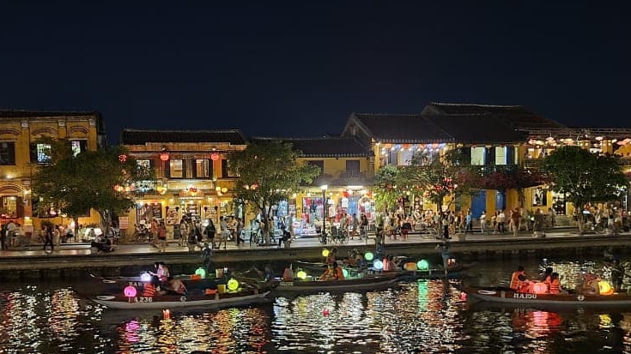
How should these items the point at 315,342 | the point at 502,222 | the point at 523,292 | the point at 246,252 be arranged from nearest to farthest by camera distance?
the point at 315,342, the point at 523,292, the point at 246,252, the point at 502,222

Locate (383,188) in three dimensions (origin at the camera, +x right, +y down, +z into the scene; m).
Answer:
(4.60, 0.76, 44.28)

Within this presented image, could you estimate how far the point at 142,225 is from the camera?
146 ft

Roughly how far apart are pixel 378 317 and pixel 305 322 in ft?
9.74

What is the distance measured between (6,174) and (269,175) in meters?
18.4

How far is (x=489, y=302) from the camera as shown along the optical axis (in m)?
28.4

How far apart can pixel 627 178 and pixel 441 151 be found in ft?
44.2

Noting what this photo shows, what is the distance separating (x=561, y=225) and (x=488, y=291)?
24.2m

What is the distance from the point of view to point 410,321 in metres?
25.6

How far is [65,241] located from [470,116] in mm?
33051

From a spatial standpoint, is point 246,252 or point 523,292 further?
point 246,252

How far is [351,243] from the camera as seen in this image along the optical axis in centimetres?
4045

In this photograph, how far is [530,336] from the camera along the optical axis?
23.6 m

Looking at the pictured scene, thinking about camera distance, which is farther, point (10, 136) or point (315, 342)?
point (10, 136)

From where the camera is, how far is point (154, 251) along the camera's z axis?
37847 mm

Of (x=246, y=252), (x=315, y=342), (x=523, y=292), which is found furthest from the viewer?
(x=246, y=252)

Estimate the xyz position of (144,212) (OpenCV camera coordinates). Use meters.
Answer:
(-11.97, 2.47, 46.01)

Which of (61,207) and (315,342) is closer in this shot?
(315,342)

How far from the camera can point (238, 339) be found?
77.7 ft

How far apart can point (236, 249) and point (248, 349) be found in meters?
16.4

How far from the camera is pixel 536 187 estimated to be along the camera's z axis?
51.8 metres

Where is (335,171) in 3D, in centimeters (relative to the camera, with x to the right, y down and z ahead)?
(149, -45, 4929)

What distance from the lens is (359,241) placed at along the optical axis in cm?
4198
